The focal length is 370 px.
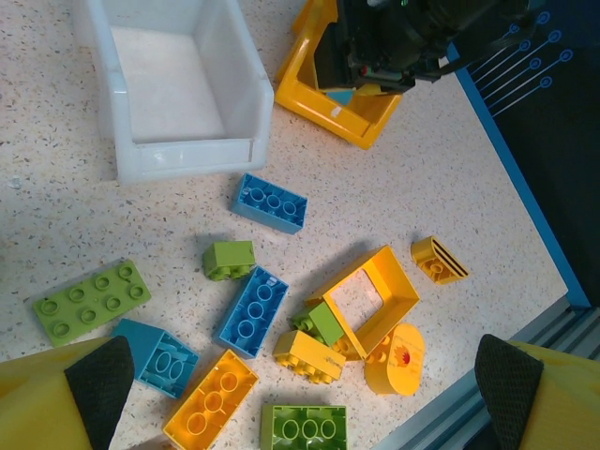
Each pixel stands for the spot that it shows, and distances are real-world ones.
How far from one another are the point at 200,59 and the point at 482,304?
42.6cm

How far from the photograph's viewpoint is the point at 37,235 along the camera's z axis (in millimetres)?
245

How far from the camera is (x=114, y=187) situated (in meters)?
0.282

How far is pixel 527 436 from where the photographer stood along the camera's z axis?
0.074 meters

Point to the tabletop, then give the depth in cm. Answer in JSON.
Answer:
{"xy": [450, 187], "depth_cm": 50.3}

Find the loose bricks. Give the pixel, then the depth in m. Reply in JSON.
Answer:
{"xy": [251, 311], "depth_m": 0.286}

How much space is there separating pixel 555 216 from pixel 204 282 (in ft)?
1.994

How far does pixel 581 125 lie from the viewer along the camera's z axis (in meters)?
0.564

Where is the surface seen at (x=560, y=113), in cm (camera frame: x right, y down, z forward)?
(42.1, -17.9, 58.3)

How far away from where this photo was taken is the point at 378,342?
0.313 metres

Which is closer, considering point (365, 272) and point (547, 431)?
point (547, 431)

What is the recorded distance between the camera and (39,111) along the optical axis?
275 mm

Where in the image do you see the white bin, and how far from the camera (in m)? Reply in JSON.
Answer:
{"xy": [179, 150], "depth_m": 0.272}

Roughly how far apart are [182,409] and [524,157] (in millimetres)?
665

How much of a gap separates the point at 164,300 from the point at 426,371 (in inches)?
10.39

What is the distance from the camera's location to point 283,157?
37.7 centimetres

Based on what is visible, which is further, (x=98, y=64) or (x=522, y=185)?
(x=522, y=185)

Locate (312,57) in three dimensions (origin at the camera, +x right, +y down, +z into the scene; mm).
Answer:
(14, -182, 396)

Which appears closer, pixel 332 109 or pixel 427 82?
pixel 332 109

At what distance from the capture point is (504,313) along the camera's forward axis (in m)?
0.461
